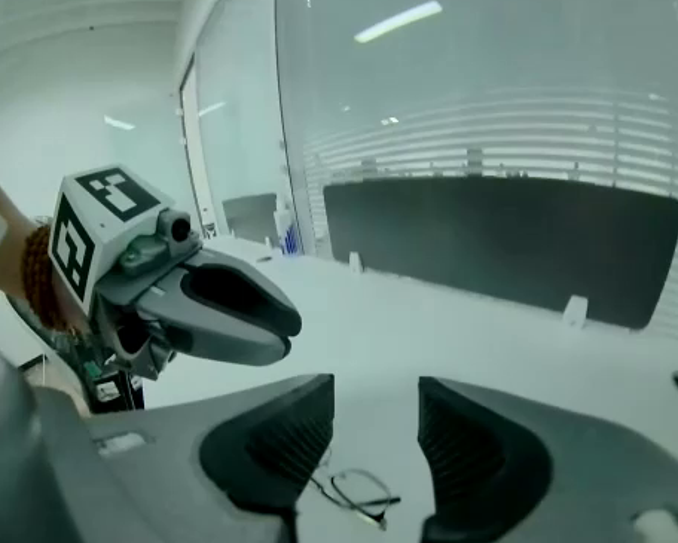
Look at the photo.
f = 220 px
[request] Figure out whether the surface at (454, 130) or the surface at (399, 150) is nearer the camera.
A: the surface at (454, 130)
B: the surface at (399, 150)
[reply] A
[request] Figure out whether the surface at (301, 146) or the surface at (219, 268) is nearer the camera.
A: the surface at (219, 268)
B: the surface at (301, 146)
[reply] A
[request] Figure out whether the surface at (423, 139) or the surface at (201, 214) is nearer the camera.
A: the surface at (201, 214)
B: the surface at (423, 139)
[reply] B
